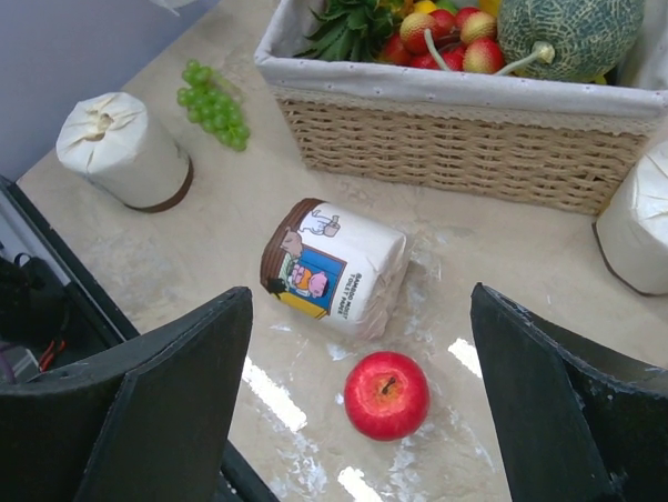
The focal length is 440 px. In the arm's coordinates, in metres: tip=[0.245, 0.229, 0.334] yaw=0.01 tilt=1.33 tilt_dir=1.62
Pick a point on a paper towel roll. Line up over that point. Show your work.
Paper towel roll: at (655, 224)
Spot straight below the gripper: (414, 390)
Error right in the image ≈ 0.202 m
Error up in the image ≈ 0.113 m
Image right, in the arm's axes = (cos(yaw), sin(yaw)) = (cos(0.01), sin(0.01)) = (1.000, 0.010)
Image up, in the arm's axes = (-sin(yaw), cos(yaw)) = (-0.010, 1.000)
Move = error right × image right + error up × image up = 0.202 × (1.000, 0.010) + 0.113 × (-0.010, 1.000) = (0.201, 0.115) m
Goal = tip + move = (0.245, 0.229) + (0.201, 0.115) = (0.446, 0.344) m
Length of the move = √(0.201² + 0.115²) = 0.232 m
Lined up before the move (within 0.02 m)? 0.232 ≥ 0.02, so no
